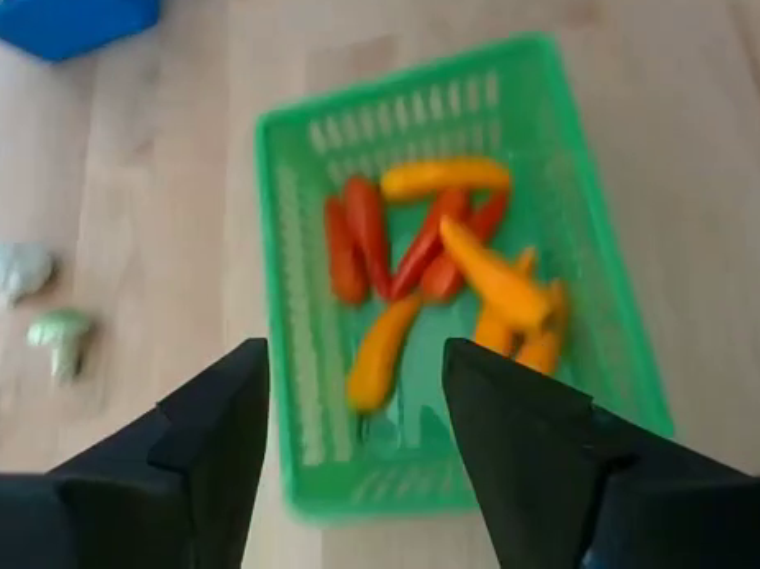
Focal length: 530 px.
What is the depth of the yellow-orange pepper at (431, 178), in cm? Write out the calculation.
Actual size: about 5.3 cm
Endpoints: (380, 185), (506, 170)
Size in the image = sqrt((506 - 380)^2 + (185 - 170)^2) = 127 px
Distance = focal length * actual size / size in the image = 530 * 5.3 / 127 = 22.1 cm
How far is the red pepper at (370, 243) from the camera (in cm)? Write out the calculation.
Actual size: about 5.4 cm
Endpoints: (359, 176), (380, 294)
Size in the image = sqrt((380 - 359)^2 + (294 - 176)^2) = 120 px
Distance = focal length * actual size / size in the image = 530 * 5.4 / 120 = 23.9 cm
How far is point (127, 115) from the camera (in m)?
0.318
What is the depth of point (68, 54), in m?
0.344
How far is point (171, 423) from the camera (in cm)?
7.0
